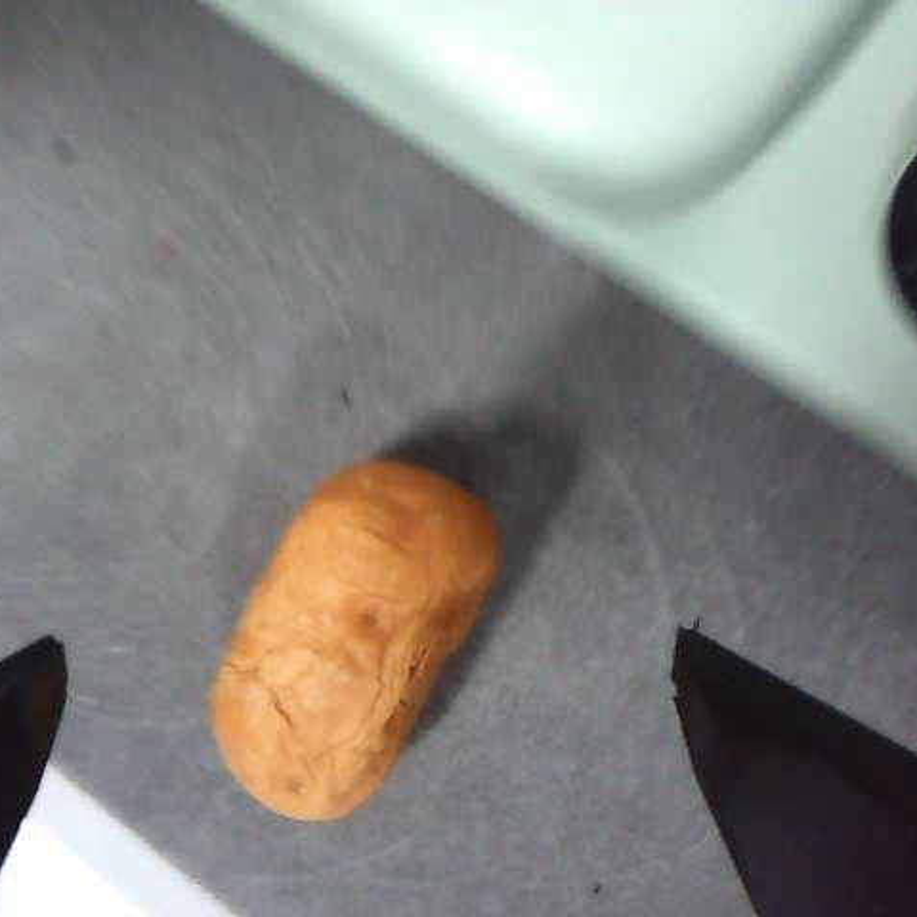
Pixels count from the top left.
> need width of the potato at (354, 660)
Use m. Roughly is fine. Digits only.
0.05
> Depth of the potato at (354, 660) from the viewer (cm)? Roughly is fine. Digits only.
19
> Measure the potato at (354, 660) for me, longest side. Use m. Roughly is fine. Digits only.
0.09
